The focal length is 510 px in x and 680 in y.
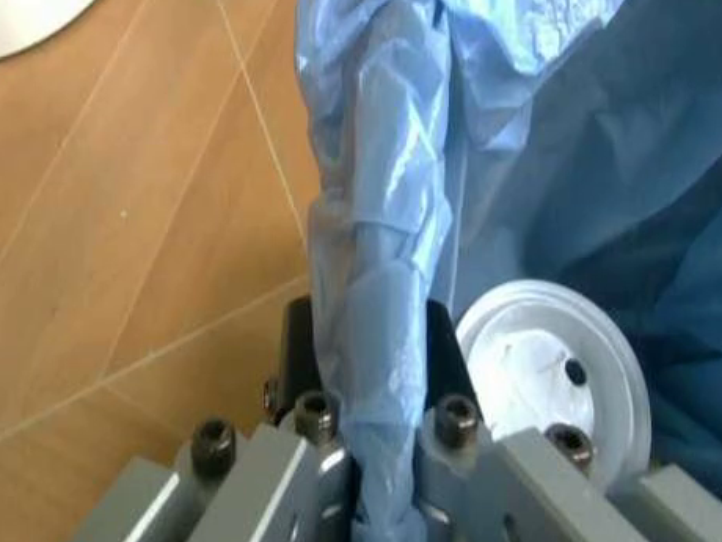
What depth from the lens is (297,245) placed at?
46.6 cm

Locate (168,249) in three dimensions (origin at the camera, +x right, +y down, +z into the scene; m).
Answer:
(-0.179, -0.015, 0.458)

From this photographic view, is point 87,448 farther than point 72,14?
No

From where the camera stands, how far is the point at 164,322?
433mm

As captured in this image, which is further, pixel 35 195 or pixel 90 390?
pixel 35 195

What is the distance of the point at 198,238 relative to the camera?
0.463 metres

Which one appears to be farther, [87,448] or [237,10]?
[237,10]

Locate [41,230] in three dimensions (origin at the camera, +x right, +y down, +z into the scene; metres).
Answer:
(-0.305, -0.029, 0.457)

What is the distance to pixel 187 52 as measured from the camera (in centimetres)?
53.7

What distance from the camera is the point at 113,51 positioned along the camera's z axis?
534mm

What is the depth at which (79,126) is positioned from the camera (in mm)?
499

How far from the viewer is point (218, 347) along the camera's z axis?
429mm

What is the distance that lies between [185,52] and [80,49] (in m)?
0.118

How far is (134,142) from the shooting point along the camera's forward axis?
19.50 inches

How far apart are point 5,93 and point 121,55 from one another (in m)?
0.126

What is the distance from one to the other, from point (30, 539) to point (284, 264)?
26.4cm

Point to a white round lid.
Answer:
(551, 385)

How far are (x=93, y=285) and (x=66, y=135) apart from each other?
13.8 centimetres
